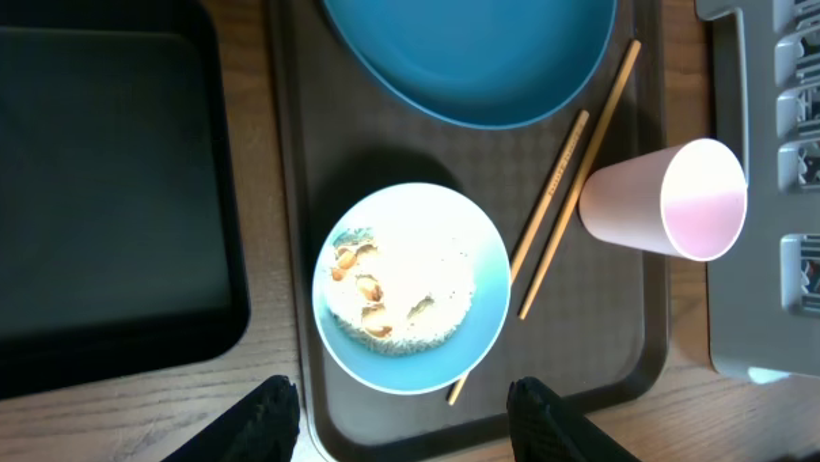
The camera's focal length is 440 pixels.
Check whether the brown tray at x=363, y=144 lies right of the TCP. No
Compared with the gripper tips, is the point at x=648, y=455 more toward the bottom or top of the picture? Bottom
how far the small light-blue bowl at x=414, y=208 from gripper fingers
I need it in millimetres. 180 millimetres
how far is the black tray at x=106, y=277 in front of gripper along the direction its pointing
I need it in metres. 0.133 metres
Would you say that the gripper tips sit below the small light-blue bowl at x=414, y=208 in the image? Yes
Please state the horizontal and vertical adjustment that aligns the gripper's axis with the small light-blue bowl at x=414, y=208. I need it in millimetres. 8 millimetres right and 25 millimetres down
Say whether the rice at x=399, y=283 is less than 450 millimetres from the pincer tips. Yes
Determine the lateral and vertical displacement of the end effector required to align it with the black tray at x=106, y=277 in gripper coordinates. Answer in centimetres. 15.9 centimetres left and 4.7 centimetres down
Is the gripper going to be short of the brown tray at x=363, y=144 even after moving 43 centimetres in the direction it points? No
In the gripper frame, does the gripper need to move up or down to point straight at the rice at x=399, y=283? Down
